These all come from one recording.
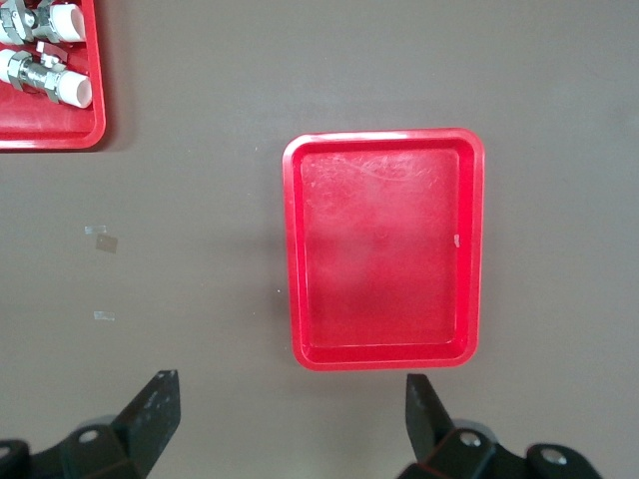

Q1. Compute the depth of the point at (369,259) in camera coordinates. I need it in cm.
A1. It's 55.6 cm away.

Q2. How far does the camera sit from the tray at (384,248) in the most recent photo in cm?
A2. 55.3 cm, roughly.

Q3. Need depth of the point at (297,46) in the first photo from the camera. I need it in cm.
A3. About 50.7 cm from the camera.

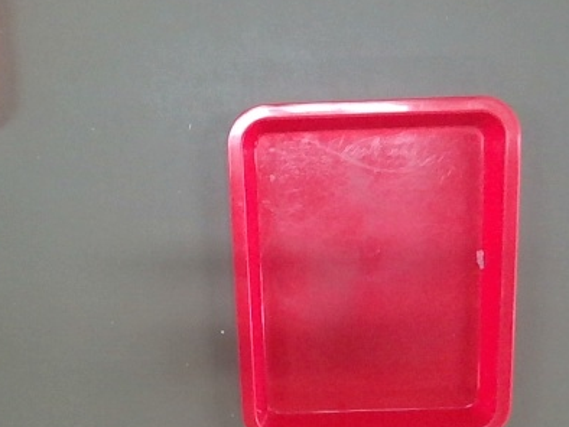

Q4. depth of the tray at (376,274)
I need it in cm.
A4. About 55.0 cm from the camera.

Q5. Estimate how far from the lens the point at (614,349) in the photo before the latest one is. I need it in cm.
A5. It's roughly 57.5 cm from the lens.

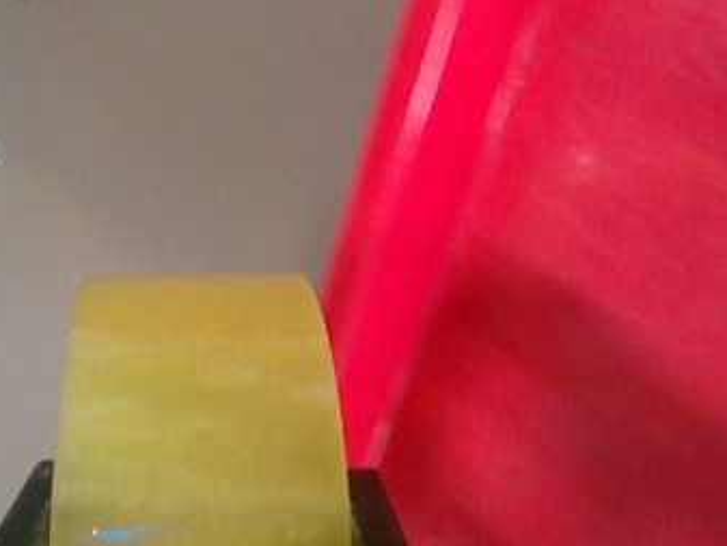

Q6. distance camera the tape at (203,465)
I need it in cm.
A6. The depth is 13.2 cm.

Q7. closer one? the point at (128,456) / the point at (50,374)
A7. The point at (128,456) is closest.

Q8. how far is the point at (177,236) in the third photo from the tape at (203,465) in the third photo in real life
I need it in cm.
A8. My estimate is 24.4 cm.

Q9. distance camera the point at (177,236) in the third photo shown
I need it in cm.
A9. Maybe 36.5 cm.

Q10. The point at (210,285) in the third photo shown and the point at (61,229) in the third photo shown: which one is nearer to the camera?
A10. Should be the point at (210,285) in the third photo shown.

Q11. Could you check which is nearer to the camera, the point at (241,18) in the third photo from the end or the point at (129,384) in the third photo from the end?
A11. The point at (241,18) in the third photo from the end is closer.

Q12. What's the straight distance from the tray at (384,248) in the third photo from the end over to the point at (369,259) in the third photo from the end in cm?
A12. Looks like 2.7 cm.

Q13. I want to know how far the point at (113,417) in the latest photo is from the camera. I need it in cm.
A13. The point at (113,417) in the latest photo sits about 13.4 cm away.

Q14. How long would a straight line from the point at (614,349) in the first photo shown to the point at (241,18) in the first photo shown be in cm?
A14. That's roughly 71.4 cm.

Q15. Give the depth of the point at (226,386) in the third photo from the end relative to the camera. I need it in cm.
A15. Maybe 59.7 cm.

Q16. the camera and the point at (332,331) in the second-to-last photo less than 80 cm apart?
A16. Yes

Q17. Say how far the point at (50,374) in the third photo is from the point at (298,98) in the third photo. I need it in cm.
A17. I get 26.9 cm.

